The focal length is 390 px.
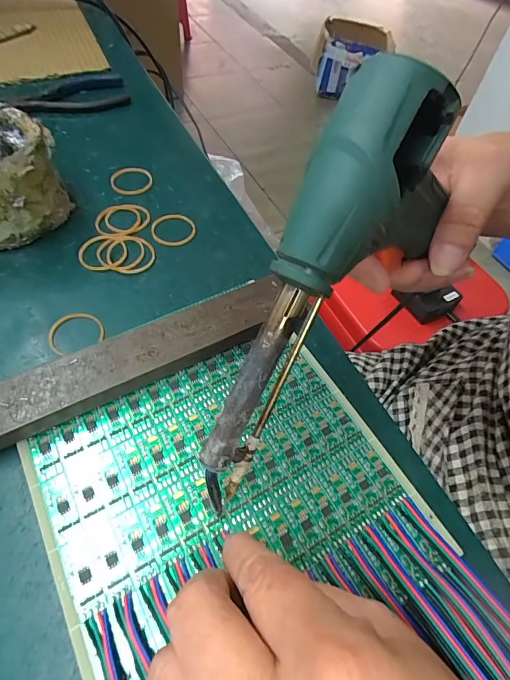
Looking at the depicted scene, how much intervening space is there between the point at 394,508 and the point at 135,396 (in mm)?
148

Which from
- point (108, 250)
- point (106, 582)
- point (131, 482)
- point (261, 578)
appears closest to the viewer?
point (261, 578)

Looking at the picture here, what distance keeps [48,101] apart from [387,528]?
1.456 ft

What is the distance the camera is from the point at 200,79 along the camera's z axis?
1.94m

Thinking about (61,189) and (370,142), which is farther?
(61,189)

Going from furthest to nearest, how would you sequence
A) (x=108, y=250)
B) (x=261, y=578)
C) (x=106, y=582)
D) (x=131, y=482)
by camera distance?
(x=108, y=250)
(x=131, y=482)
(x=106, y=582)
(x=261, y=578)

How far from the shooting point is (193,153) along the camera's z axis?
1.153 ft

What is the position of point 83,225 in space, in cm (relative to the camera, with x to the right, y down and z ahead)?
(-12.7, -8.5, 28.9)

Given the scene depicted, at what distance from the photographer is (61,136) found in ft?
1.15

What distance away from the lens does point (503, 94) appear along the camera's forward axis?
1364 mm

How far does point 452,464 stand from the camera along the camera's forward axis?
0.849 feet

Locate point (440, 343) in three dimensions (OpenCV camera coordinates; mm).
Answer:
(177, 4, 371)

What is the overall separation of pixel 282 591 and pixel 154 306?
183 mm

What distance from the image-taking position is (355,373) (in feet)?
0.78

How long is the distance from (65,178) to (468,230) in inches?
11.82

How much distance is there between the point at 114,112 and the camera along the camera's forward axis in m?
0.37

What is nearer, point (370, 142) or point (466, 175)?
point (370, 142)

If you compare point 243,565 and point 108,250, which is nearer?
point 243,565

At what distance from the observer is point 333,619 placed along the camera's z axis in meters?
0.11

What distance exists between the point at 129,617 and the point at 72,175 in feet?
1.03

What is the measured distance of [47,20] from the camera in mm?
460

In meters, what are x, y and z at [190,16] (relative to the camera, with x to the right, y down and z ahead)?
(-0.369, -1.837, 2.207)

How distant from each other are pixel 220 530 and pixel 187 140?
1.089ft
